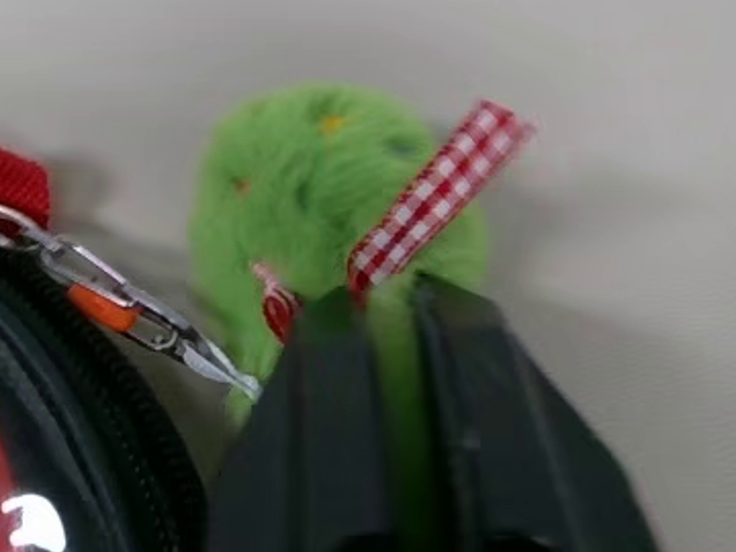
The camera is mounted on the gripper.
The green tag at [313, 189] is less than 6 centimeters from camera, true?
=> No
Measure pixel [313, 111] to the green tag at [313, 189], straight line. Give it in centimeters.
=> Around 1.2 centimeters
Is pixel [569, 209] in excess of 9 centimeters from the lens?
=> Yes
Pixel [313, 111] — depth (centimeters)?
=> Around 10.6 centimeters
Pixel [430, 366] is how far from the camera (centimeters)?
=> Around 7.8 centimeters
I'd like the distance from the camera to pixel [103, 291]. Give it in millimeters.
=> Around 103 millimeters
